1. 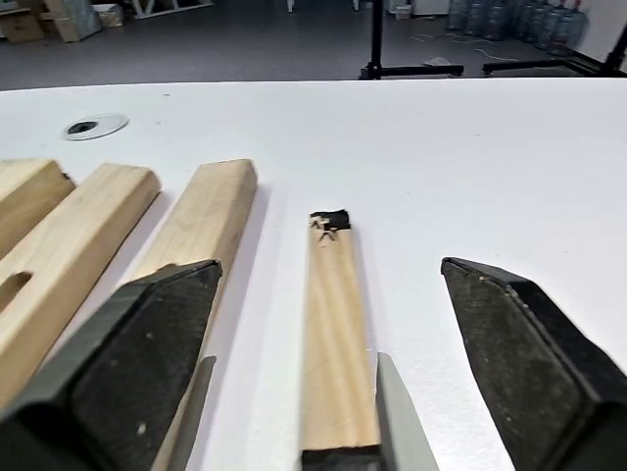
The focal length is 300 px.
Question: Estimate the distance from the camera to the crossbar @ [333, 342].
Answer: 114 mm

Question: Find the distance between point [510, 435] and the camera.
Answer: 62 mm

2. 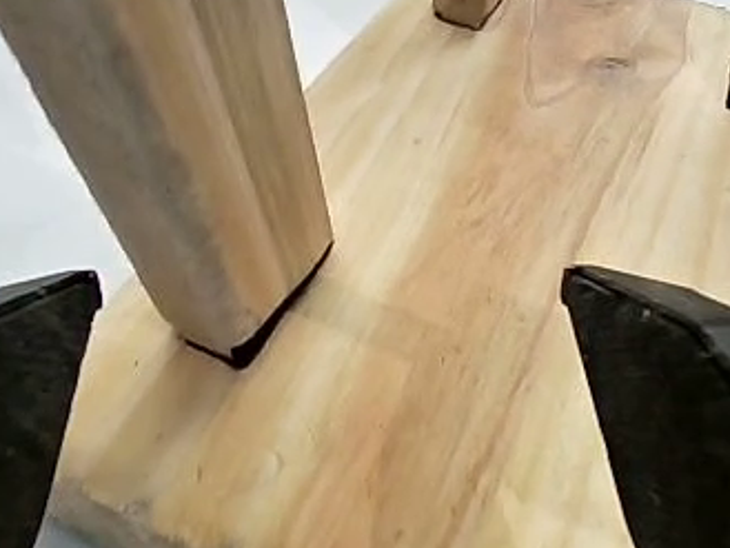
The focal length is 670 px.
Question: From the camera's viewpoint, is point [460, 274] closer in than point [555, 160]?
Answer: Yes

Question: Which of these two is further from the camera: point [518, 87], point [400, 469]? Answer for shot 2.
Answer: Point [518, 87]

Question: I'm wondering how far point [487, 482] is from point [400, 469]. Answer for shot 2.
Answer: 16 mm

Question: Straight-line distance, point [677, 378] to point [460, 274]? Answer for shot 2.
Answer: 82 mm

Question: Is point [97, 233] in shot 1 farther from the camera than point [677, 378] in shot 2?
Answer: Yes

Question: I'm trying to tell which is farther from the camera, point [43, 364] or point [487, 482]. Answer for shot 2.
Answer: Point [487, 482]

